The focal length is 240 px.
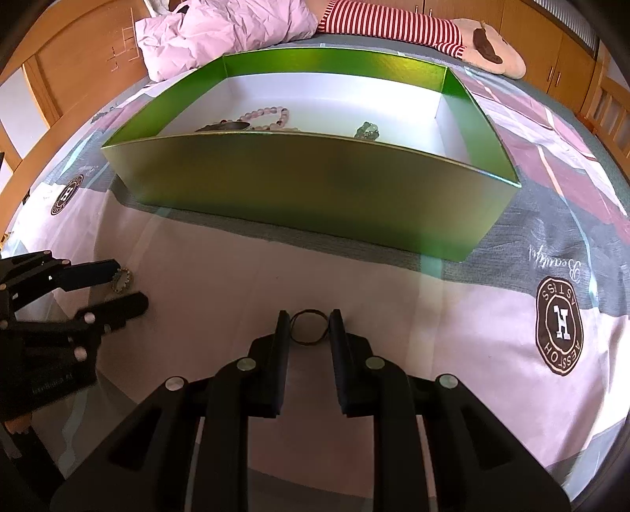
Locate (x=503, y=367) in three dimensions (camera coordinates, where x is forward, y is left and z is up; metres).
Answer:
(0.101, -0.117, -0.067)

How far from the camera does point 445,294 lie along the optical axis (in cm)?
12.8

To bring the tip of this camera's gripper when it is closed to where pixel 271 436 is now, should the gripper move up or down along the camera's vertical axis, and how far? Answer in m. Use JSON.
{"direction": "down", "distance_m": 0.054}

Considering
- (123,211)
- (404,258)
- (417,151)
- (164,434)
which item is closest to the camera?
(164,434)

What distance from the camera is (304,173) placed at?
113 mm

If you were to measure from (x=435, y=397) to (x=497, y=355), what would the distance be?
0.085 m

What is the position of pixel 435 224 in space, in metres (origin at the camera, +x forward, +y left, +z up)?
(0.117, -0.066, 0.017)

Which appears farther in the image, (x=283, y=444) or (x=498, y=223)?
(x=498, y=223)

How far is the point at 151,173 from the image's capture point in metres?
0.139

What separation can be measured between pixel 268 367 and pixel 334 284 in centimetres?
6.9

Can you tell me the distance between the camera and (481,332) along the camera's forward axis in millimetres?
114

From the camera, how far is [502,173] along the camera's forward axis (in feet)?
0.296

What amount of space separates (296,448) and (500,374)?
0.124 metres

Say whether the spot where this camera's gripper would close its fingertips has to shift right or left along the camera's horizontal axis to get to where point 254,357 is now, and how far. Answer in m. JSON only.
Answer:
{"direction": "left", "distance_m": 0.022}

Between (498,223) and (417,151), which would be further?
(498,223)

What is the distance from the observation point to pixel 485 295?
0.124 metres

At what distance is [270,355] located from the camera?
8.5cm

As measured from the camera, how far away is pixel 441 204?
10.3 cm

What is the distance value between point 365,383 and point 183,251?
0.143 meters

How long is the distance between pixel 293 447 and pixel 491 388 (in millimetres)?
116

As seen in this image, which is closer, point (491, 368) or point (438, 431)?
point (438, 431)

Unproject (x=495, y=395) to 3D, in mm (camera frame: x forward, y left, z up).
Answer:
(94, -109, -82)

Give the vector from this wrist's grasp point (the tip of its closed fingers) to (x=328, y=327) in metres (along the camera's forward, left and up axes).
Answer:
(-0.010, -0.008, 0.001)

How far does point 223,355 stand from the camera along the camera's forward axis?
11.9 cm

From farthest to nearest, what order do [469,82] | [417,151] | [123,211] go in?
[469,82], [123,211], [417,151]

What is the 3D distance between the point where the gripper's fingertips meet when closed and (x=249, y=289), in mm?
42

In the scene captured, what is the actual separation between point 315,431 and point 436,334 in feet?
0.272
